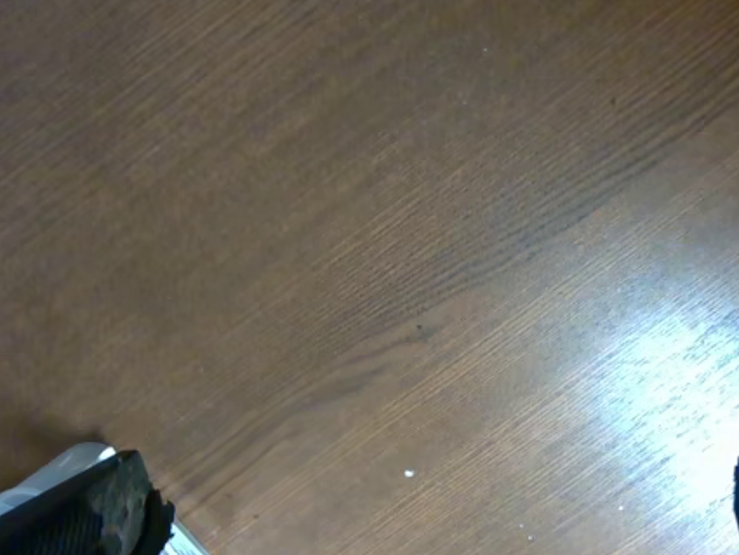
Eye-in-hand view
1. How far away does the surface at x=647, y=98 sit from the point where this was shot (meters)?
0.303 m
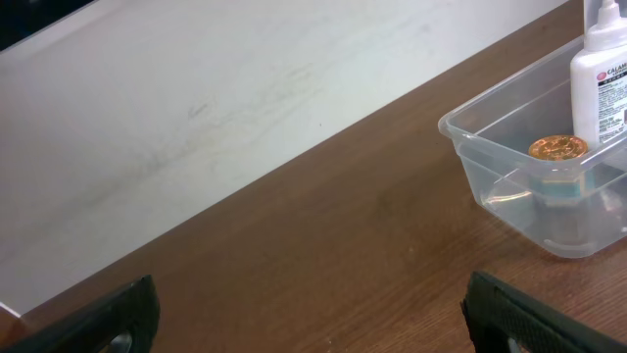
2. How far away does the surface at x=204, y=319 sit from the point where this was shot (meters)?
0.374 m
